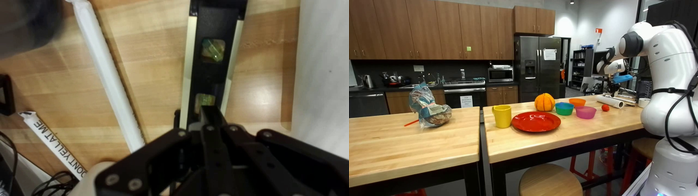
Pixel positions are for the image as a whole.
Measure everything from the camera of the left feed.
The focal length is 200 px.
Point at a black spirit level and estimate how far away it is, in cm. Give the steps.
Position in the image: (210, 73)
Opposite edges: (184, 61), (234, 66)
Apparent size = √((234 - 184)² + (66 - 61)²) = 50 px
Actual size ≈ 4.0 cm
Depth = focal length · actual size / apparent size = 200 · 4.0 / 50 = 16.0 cm
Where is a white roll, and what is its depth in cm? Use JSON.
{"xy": [321, 81], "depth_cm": 13.1}
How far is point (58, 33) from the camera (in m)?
0.21
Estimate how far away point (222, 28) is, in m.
0.14
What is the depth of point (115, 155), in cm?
28.8
